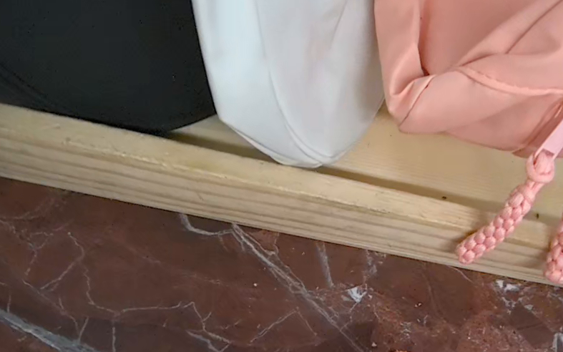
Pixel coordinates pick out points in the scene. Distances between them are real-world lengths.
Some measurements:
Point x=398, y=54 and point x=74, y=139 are 18 centimeters apart.
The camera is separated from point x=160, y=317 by 28 centimeters.
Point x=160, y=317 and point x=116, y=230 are 6 centimeters apart.
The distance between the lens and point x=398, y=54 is 29 centimeters.
